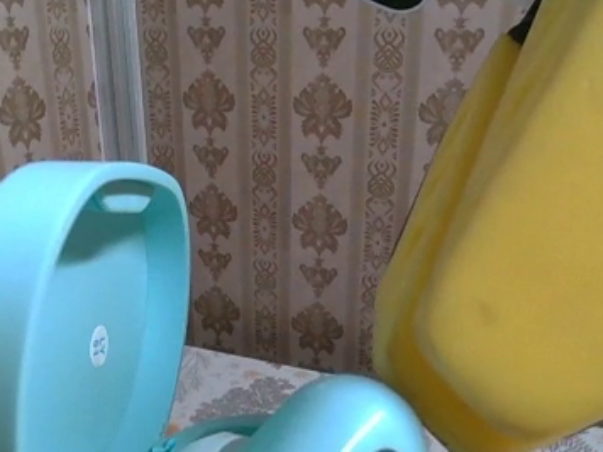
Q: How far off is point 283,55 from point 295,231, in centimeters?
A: Around 20.0 cm
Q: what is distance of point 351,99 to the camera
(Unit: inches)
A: Around 28.7 in
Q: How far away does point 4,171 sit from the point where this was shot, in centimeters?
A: Around 67.6 cm
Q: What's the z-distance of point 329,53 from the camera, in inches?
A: Around 28.5 in
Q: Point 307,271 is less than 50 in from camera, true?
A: Yes
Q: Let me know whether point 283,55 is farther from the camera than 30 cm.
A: Yes
